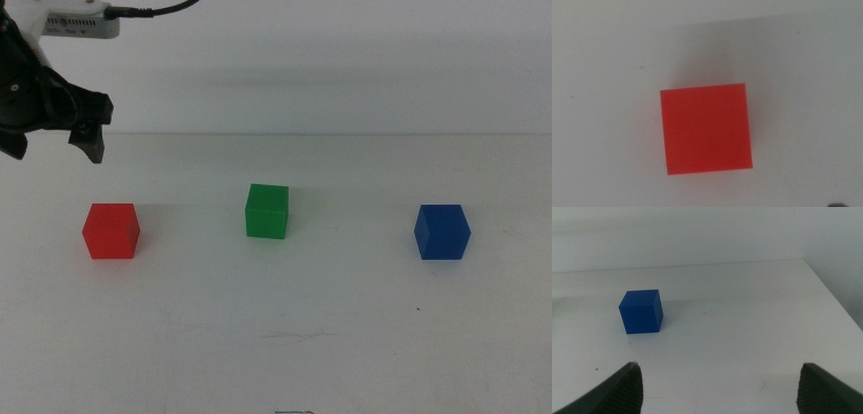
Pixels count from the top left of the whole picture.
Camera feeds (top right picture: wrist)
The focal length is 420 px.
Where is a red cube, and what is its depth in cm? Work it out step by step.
Pixel: (705, 128)
Opposite edges: (702, 86), (710, 172)
Span in pixels = sqrt((710 - 702)^2 + (172 - 86)^2) = 86 px
Actual span: about 4.9 cm
Distance from the camera = focal length * actual span / span in pixels = 420 * 4.9 / 86 = 23.9 cm
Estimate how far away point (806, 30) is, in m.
0.29
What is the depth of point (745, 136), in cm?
23.9
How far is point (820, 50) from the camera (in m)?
0.29
